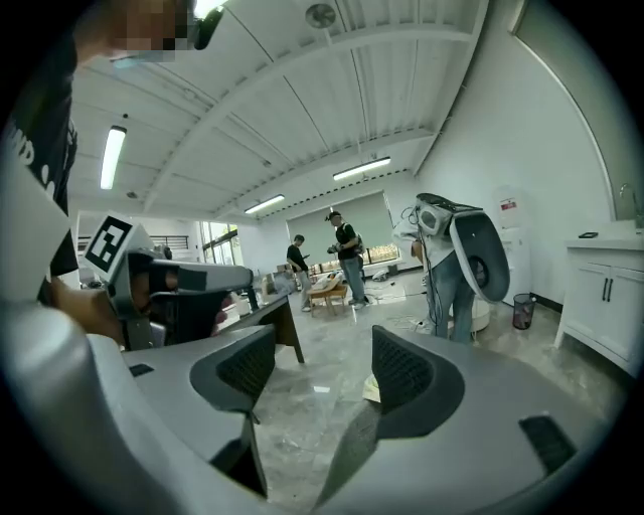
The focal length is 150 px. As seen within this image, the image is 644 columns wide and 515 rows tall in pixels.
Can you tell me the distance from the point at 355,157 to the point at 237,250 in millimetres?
5046

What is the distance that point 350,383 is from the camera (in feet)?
3.106

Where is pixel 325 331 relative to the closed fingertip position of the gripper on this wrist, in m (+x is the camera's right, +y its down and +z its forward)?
(0.038, 0.943, 1.775)

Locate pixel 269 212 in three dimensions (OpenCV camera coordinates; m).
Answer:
(-1.812, -1.450, 4.850)

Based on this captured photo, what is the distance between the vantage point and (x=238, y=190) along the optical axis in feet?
9.699

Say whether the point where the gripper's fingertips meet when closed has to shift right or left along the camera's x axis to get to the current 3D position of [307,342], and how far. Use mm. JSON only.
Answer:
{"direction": "left", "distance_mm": 183}

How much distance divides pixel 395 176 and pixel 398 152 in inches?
42.06

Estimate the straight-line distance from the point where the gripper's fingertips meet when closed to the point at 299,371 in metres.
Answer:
1.498

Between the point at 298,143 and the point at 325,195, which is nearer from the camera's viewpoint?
the point at 298,143

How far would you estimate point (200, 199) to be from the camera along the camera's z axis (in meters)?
2.734

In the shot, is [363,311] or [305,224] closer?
[363,311]

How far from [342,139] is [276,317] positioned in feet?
8.980

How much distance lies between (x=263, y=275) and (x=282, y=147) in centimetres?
431.2

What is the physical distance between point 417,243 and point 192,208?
4.436 meters

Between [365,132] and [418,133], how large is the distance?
3.149 feet

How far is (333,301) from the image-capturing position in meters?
3.033

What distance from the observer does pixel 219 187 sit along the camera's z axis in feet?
8.548

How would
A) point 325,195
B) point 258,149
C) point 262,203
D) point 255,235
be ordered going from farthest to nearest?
point 255,235 → point 325,195 → point 262,203 → point 258,149

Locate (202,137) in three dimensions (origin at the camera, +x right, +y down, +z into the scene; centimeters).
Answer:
(-154.2, -152.1, 134.0)

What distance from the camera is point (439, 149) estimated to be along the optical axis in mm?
2038

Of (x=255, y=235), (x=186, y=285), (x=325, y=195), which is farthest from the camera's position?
(x=255, y=235)

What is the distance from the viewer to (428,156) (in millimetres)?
2489

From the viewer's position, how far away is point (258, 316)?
0.971m

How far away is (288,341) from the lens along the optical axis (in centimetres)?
134.0

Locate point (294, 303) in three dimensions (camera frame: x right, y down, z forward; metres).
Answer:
(-0.691, 1.139, 3.523)

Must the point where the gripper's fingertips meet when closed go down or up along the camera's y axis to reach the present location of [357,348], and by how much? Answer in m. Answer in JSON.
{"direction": "down", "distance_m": 0.879}

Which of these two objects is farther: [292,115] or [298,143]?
[298,143]
